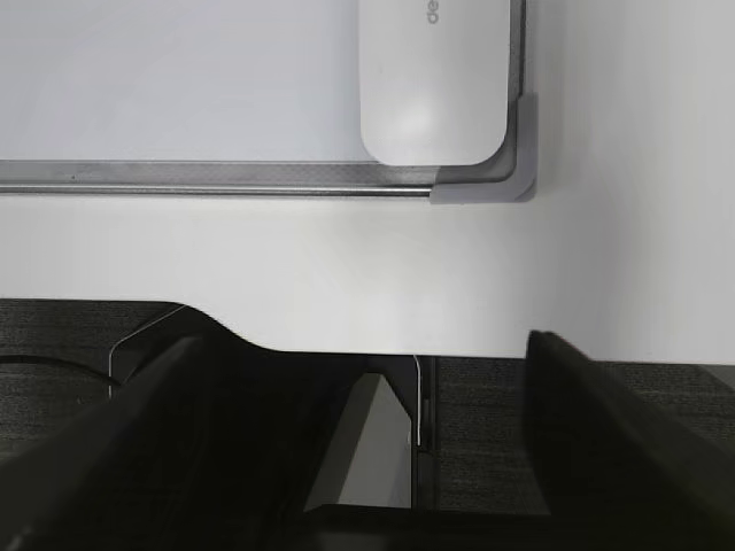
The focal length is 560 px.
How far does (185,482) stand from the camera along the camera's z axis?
10.5cm

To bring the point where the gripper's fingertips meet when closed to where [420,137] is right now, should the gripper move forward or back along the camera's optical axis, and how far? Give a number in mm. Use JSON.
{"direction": "forward", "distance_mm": 98}

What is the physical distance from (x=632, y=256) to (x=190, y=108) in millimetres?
201

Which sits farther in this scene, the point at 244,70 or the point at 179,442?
the point at 244,70

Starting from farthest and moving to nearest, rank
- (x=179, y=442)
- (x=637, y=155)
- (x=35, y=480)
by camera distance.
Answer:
(x=637, y=155), (x=179, y=442), (x=35, y=480)

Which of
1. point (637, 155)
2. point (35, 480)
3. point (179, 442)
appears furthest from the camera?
point (637, 155)

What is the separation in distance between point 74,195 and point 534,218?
21.0 centimetres

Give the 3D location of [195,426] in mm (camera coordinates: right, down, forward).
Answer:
(-33, 33, 109)

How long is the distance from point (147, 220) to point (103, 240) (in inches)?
0.92

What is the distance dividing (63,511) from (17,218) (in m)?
0.251

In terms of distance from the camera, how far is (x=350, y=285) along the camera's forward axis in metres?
0.247

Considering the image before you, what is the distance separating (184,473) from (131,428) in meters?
0.026

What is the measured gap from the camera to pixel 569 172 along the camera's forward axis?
0.232 metres

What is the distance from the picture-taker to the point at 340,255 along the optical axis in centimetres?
24.8

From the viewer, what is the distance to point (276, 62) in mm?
250

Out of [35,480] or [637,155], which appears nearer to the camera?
[35,480]

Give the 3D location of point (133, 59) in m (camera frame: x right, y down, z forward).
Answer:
(-0.108, -0.090, 0.260)

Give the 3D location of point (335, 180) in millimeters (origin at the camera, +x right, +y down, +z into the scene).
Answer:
(-15, -32, 246)

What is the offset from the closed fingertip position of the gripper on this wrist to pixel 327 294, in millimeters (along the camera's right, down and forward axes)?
(-18, -8, 128)

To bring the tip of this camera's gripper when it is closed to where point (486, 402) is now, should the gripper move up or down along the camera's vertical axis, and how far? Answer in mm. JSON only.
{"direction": "down", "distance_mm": 219}

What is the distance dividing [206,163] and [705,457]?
0.225 meters

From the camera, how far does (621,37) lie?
228 mm

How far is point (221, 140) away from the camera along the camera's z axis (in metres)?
0.254

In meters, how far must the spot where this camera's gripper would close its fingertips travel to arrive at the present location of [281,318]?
0.137

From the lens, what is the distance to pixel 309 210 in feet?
0.818

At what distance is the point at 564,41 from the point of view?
0.759ft

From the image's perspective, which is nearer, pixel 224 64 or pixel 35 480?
pixel 35 480
